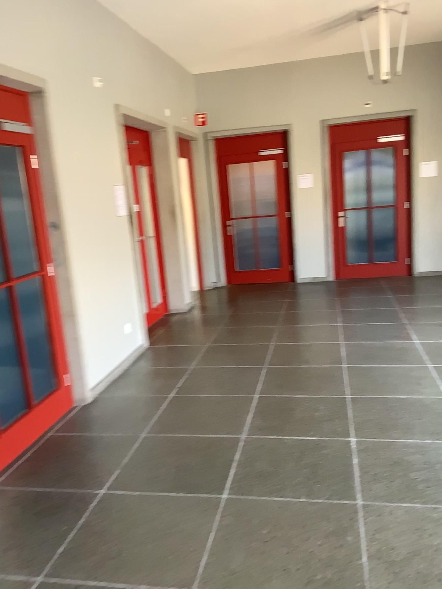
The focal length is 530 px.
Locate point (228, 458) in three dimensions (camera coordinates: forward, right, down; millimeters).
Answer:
(3174, 48, 979)

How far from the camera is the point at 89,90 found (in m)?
4.72

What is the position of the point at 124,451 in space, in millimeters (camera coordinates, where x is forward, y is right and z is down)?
(3361, -610, 990)

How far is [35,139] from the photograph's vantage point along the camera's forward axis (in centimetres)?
385

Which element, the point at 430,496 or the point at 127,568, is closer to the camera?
the point at 127,568

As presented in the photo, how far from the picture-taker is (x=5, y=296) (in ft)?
11.3

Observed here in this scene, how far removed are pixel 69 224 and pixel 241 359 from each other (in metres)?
1.97

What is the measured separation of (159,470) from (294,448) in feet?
2.69

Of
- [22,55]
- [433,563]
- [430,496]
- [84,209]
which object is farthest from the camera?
[84,209]

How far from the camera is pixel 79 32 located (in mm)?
4589

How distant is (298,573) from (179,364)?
292cm

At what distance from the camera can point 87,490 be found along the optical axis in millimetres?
2940

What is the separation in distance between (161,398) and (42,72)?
2.63 metres

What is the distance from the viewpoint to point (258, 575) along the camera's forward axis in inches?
87.4

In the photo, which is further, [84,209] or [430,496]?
[84,209]

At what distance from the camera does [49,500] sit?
2868 mm

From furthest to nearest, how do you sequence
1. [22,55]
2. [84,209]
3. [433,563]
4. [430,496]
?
[84,209] → [22,55] → [430,496] → [433,563]

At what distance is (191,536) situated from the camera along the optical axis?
2.50 meters

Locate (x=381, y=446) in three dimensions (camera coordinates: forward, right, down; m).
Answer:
(3.19, 0.96, 0.91)

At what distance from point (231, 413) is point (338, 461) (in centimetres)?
96

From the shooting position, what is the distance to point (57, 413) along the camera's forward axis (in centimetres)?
397

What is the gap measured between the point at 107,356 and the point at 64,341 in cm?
84
